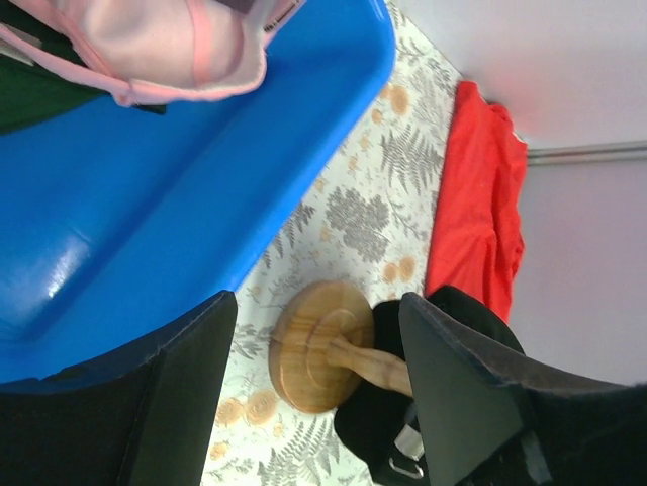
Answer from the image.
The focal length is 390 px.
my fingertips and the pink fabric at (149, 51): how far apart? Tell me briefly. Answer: About 21.2 centimetres.
